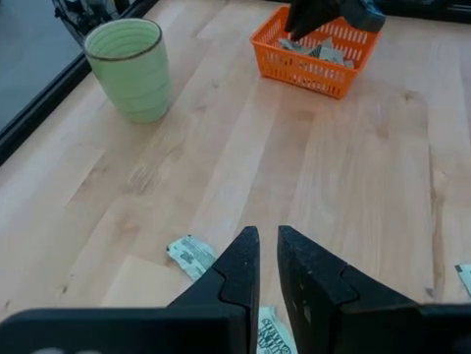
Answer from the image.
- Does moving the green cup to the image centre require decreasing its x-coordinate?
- No.
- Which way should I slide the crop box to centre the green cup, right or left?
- Left.
